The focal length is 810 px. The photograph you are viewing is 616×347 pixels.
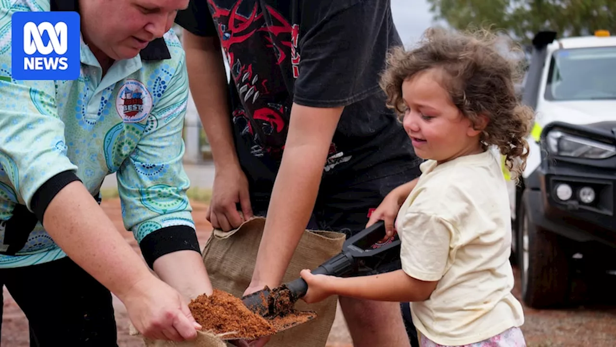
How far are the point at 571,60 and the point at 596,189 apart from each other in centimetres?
207

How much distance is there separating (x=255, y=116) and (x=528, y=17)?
22.3 m

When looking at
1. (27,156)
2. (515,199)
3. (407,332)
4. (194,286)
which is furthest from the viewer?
(515,199)

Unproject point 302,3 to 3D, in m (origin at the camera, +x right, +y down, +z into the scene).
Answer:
(-0.02, -0.51, 2.44)

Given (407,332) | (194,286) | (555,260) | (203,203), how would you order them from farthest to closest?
(203,203) → (555,260) → (407,332) → (194,286)

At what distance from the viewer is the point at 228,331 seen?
7.11 ft

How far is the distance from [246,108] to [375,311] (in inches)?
33.0

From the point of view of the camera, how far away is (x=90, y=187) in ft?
8.52

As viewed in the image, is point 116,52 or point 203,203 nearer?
point 116,52

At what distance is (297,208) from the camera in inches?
94.7

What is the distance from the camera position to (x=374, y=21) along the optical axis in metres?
2.45

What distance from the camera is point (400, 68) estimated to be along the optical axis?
2400mm

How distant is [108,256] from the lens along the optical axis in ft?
6.65

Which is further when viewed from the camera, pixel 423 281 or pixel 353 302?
pixel 353 302

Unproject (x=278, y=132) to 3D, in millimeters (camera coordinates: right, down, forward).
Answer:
(-102, -143, 2844)

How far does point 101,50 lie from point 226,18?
0.51 metres

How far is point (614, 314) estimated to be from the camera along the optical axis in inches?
227

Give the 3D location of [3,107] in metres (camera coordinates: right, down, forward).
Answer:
(-0.79, -0.17, 2.09)

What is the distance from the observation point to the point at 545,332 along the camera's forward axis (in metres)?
5.17

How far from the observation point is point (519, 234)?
251 inches

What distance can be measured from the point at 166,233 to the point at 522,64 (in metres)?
1.27

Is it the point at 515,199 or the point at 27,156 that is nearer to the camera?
the point at 27,156

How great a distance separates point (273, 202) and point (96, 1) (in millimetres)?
763
